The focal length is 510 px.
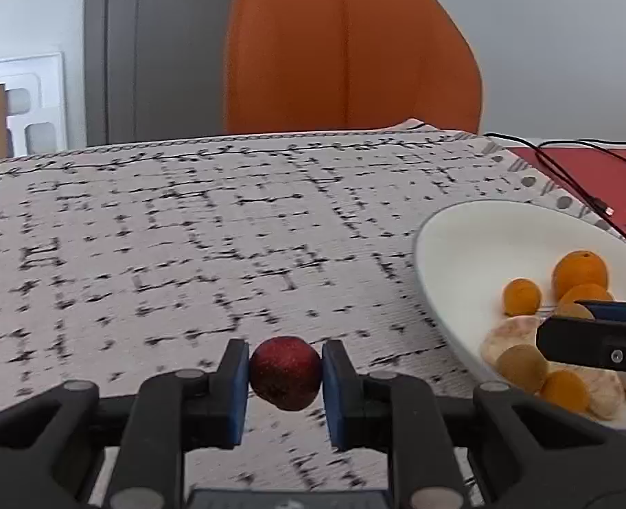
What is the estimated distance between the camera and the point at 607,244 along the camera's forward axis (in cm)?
33.4

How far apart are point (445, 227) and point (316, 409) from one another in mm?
147

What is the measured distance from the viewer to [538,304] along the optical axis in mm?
286

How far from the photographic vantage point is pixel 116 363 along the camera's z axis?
0.742 feet

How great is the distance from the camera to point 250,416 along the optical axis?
0.726ft

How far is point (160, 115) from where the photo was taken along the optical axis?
159.4 centimetres

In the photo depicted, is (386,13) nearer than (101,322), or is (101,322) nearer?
(101,322)

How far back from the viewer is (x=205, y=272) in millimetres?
295

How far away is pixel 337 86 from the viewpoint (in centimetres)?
77.1

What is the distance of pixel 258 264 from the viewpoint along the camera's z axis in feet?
1.02

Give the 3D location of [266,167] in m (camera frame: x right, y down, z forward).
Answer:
(-0.039, -0.073, 0.422)

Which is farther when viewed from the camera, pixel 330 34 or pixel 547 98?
pixel 547 98

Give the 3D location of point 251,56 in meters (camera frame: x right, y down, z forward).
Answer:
(-0.078, -0.254, 0.620)

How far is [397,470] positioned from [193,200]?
0.31m

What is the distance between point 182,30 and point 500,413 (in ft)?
5.35

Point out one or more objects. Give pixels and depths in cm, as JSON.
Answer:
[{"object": "dark red round fruit", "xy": [285, 372], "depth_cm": 13.5}]

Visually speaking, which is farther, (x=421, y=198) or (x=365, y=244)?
(x=421, y=198)

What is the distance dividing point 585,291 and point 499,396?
0.723 ft
